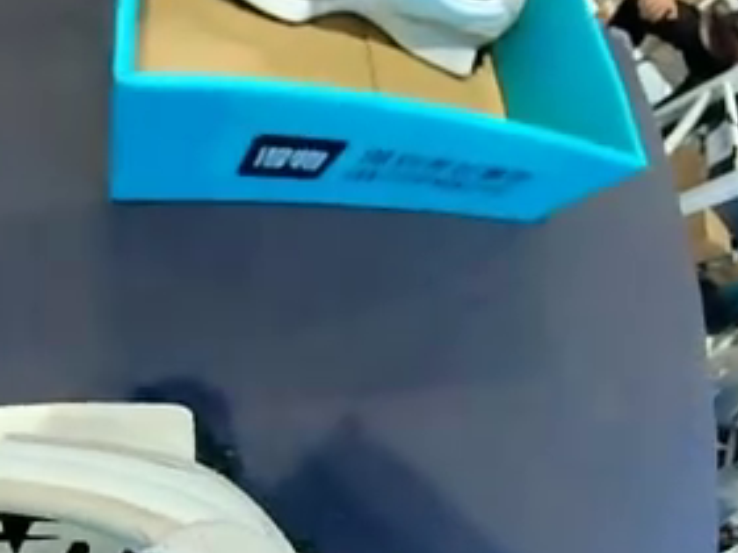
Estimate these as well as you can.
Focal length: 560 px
Prompt: What is the depth value of the point at (517,132) in meters?
Response: I'd estimate 0.329m.

Prompt: What is the depth value of the point at (589,30) in meters?
Response: I'd estimate 0.429m.

Prompt: What is the depth value of the point at (652,211) in meters?
Response: I'd estimate 0.623m.

Prompt: What is the depth value of the point at (726,225) in meters?
Response: I'd estimate 1.229m.

Prompt: What is the depth value of the point at (578,385) in meters?
Response: I'd estimate 0.489m.

Prompt: What is the depth value of the point at (19,185) in meters?
Response: I'd estimate 0.318m.

Prompt: camera to the point at (594,517) distance pls
Report lengths in meters.
Response: The point at (594,517) sits about 0.463m away.

Prompt: How far is the point at (594,517) to the point at (517,132) in meters?
Response: ~0.360m

